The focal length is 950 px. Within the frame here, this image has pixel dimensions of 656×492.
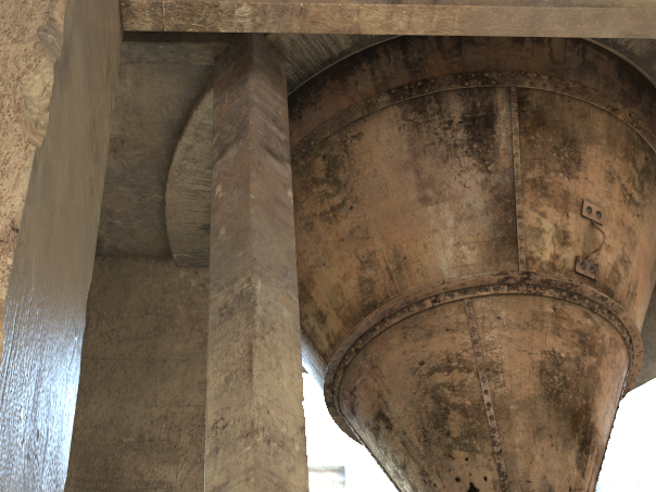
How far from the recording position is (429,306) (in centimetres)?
547

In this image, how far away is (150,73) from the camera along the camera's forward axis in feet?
20.2

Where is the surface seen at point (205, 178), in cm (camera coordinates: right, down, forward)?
(-85, -46, 667)

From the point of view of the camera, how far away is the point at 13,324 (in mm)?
2460

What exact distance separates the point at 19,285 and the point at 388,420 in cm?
338

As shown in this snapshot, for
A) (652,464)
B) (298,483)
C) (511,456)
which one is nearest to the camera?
(298,483)

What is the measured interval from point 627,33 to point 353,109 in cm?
159

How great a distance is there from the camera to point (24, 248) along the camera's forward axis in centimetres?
261

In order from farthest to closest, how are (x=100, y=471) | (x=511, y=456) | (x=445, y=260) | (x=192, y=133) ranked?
1. (x=192, y=133)
2. (x=100, y=471)
3. (x=445, y=260)
4. (x=511, y=456)

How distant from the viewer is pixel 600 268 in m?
5.70

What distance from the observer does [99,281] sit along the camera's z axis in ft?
23.3

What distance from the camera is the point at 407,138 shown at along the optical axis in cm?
579

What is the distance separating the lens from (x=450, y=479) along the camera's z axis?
5231 mm

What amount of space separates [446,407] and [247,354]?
5.30 ft

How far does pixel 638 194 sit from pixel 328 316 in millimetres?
2045

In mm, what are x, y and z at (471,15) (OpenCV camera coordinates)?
(740, -1185, 5158)

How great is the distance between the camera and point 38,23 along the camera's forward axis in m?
3.21

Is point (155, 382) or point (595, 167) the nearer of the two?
point (595, 167)

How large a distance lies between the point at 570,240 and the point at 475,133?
0.83 m

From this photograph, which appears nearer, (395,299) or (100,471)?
(395,299)

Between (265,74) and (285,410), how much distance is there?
234 centimetres

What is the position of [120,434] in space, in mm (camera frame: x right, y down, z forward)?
(-1377, 1249, 6171)

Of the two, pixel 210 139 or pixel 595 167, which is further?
pixel 210 139
